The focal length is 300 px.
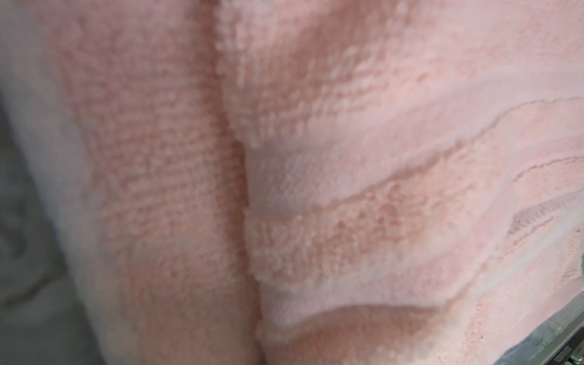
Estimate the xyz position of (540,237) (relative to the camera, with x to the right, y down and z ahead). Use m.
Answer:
(0.137, 0.029, 0.157)

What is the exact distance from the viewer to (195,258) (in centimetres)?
6.7

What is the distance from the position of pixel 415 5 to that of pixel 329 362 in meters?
0.073

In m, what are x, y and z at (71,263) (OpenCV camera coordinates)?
(-0.040, 0.014, 0.057)

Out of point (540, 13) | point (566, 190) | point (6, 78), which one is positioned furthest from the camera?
point (566, 190)

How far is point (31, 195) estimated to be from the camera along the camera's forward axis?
51mm

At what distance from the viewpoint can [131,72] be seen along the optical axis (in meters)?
0.052

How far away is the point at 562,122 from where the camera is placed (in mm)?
129

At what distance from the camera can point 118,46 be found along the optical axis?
50 millimetres

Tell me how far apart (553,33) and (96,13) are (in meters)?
0.135

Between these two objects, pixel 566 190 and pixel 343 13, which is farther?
pixel 566 190

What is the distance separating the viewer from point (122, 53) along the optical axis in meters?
0.051

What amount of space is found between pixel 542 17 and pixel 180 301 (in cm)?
13.2

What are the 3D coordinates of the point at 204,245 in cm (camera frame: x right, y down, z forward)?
(-1.9, 1.3, 6.7)

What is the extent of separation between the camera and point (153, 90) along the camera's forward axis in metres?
0.054

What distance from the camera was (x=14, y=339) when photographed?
5.5cm

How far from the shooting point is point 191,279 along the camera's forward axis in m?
0.067

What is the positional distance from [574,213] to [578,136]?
7.3cm

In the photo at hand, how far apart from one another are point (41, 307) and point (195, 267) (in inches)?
1.05

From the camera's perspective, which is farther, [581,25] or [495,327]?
[495,327]

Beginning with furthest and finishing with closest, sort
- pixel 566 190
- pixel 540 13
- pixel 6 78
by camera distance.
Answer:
1. pixel 566 190
2. pixel 540 13
3. pixel 6 78

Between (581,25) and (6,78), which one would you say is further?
(581,25)
